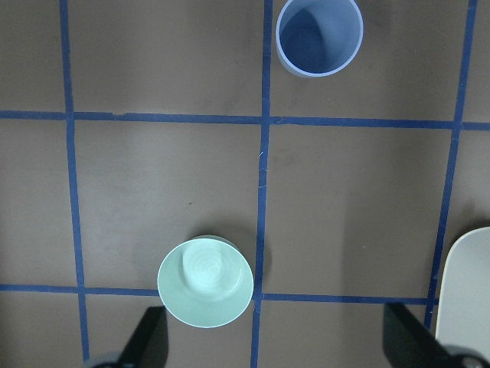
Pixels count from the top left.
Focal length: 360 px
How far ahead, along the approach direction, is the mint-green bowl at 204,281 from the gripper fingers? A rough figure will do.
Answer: 0.32 m
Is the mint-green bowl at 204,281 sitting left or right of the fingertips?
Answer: Left
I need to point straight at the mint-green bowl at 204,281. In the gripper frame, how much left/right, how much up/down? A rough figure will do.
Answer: Left by 0.07 m, then down by 0.11 m
